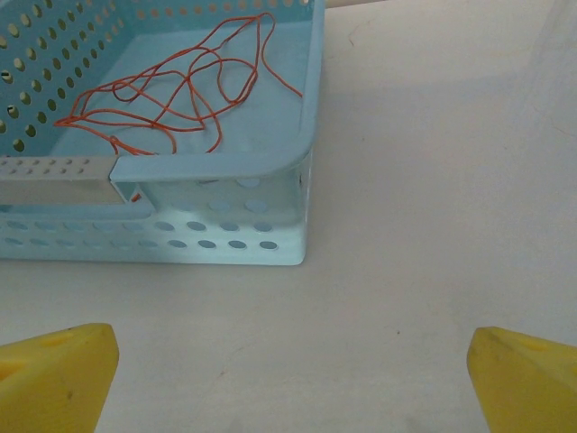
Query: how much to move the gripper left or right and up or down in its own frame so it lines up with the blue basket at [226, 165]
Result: left by 2.0 centimetres, up by 3.7 centimetres
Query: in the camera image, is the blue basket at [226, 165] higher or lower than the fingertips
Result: higher
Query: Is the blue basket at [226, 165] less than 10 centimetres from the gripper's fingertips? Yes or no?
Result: yes
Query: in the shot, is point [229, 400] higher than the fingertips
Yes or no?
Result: no
